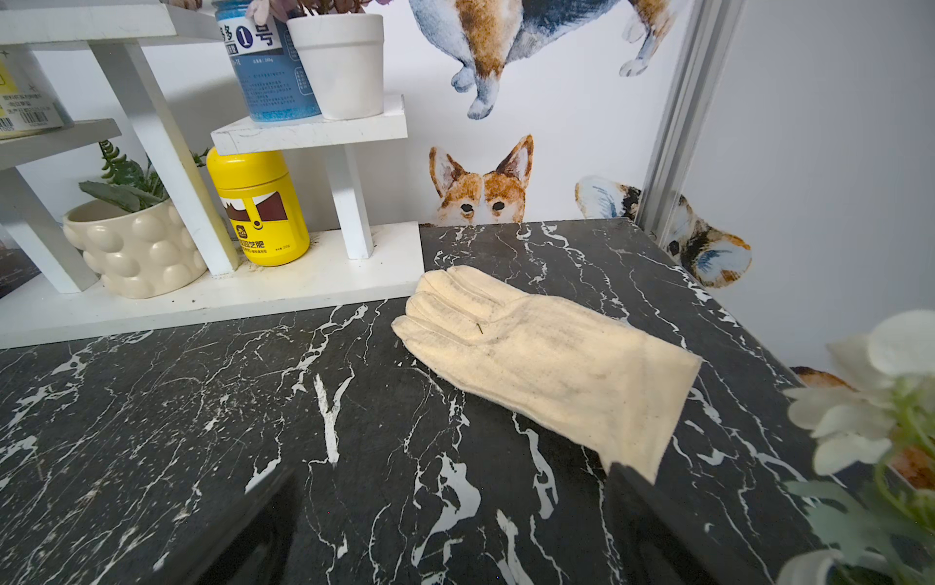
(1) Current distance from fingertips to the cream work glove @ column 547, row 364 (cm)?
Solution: 17.2 cm.
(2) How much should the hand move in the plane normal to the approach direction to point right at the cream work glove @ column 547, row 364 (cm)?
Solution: Right: 7.0 cm, down: 6.8 cm.
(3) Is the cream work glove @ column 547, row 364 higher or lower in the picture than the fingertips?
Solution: Higher.
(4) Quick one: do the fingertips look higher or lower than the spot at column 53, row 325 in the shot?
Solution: Lower.
